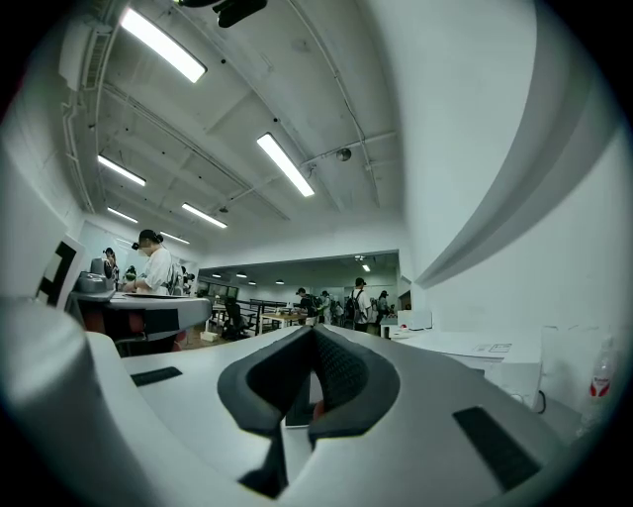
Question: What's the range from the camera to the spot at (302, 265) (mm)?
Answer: 5383 mm.

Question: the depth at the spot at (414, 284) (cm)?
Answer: 223.0 cm.

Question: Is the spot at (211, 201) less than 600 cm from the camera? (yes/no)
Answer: Yes.

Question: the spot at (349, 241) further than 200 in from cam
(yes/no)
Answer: No.

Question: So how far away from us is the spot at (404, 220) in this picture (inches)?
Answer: 99.8 in.

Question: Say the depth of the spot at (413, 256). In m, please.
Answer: 2.039 m.

